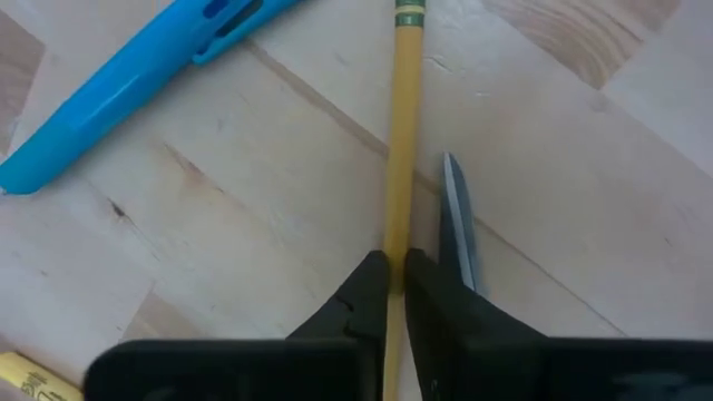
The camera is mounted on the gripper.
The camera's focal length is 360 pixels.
my fingertips and the scissor blade at (x=457, y=254): how far apart, in mm? A rough figure will do. Digits only.

19

distance left right from fingers to the yellow highlighter at (x=23, y=373), in mm? A rough figure will do. Digits only. Use signs: + is right.

-148

How far off is the yellow pencil at (x=409, y=55) from whoever took this picture, in mm? A rough figure will do. Digits only.

96

Which vertical adjustment, up or down in the camera picture, aims the jaws straight at the yellow pencil at (x=409, y=55)?

up

Forward distance along the gripper's axis, fingertips to the yellow highlighter at (x=23, y=373), in mm? A rough figure will do. Digits only.

18

